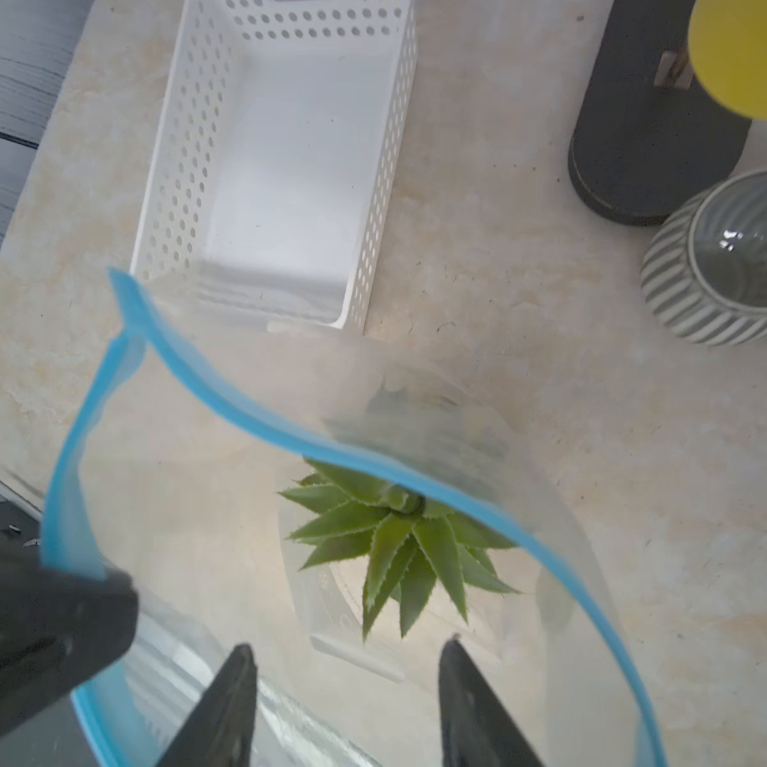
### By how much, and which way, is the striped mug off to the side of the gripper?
Right: 24.7 centimeters.

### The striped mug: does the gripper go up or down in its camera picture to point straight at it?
Up.

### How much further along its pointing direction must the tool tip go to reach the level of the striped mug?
About 22.0 centimeters.

